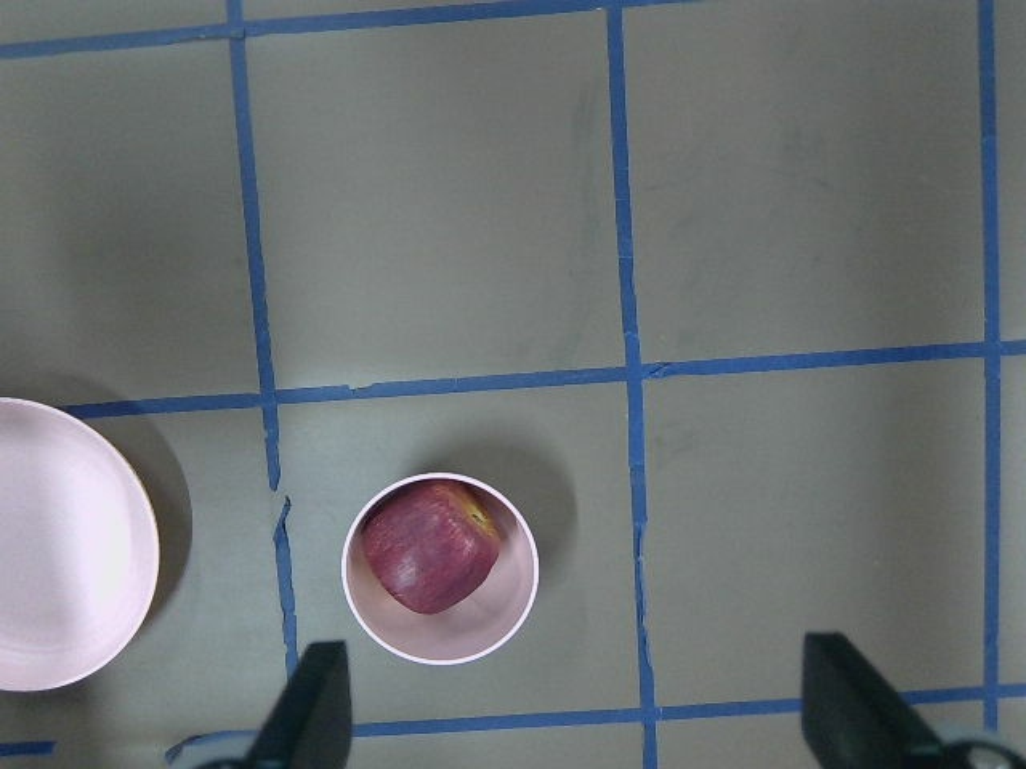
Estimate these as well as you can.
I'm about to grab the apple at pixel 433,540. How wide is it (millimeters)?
79 millimeters
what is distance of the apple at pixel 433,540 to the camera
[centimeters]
46.3 centimeters
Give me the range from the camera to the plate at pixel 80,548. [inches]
19.6 inches
